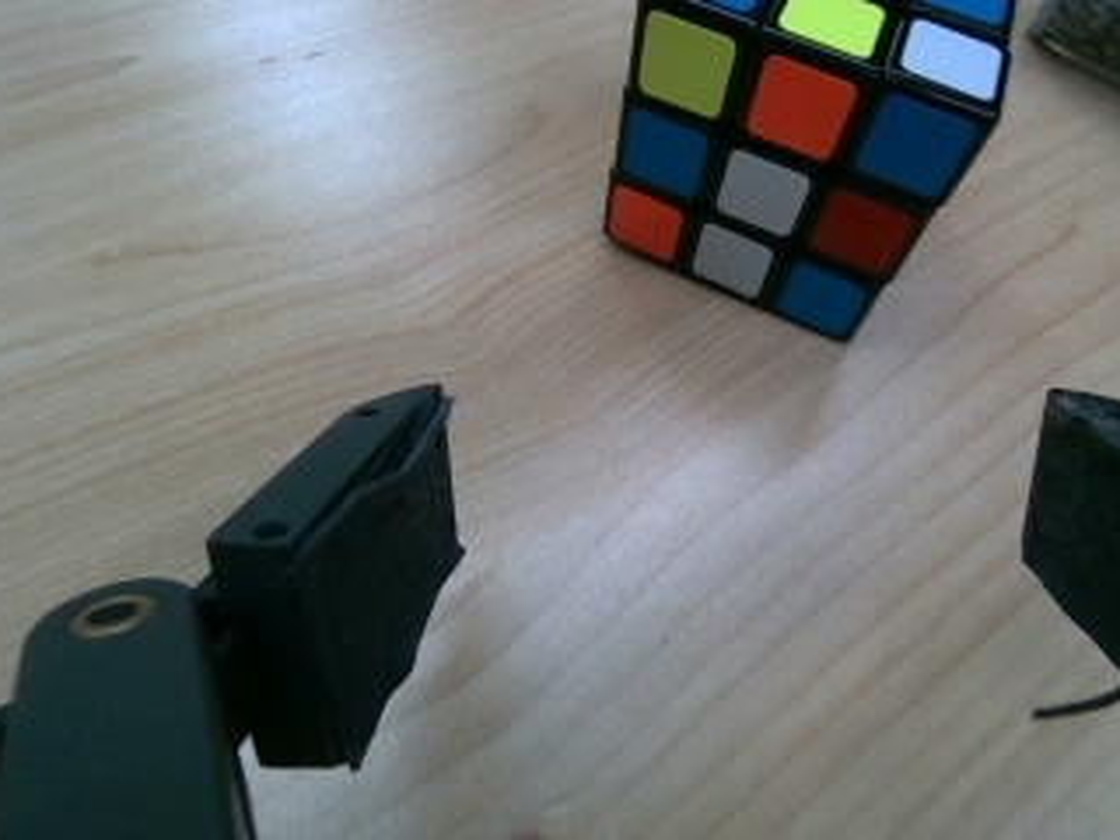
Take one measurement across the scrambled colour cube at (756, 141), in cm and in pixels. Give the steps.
Physical size ≈ 5.7 cm
Opposite edges: (619, 119), (961, 176)
Size in the image = √((961 - 619)² + (176 - 119)²) = 347 px
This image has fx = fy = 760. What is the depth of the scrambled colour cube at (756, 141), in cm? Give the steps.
Depth = focal length × physical size / size in the image = 760 × 5.7 / 347 = 12.5 cm
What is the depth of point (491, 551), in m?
0.12
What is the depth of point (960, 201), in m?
0.18
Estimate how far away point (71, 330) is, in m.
0.14
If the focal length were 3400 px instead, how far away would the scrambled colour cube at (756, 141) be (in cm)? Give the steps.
Depth = focal length × physical size / size in the image = 3400 × 5.7 / 347 = 55.9 cm
